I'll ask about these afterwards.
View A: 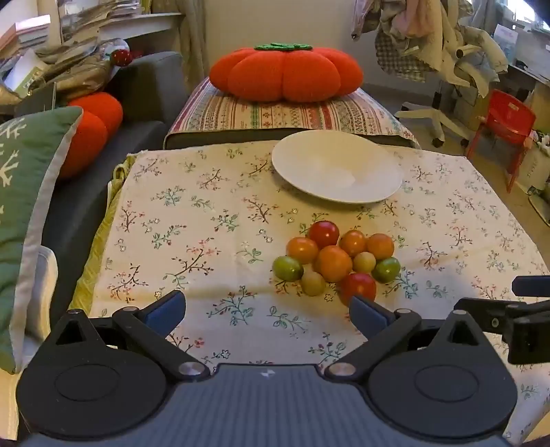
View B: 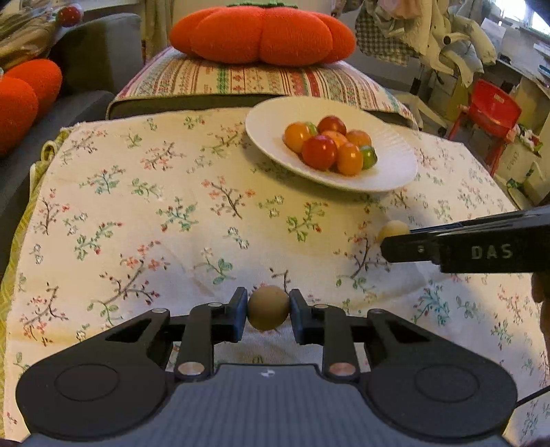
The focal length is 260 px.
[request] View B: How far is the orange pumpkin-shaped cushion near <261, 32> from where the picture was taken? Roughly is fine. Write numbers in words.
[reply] Three hundred five millimetres.
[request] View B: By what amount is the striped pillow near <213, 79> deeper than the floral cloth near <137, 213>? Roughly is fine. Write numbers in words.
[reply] One hundred twenty-two millimetres.
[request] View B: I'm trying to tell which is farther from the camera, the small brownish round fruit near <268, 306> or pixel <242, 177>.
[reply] Pixel <242, 177>.
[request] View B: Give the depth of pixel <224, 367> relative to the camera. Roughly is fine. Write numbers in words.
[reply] Sixty-two millimetres.
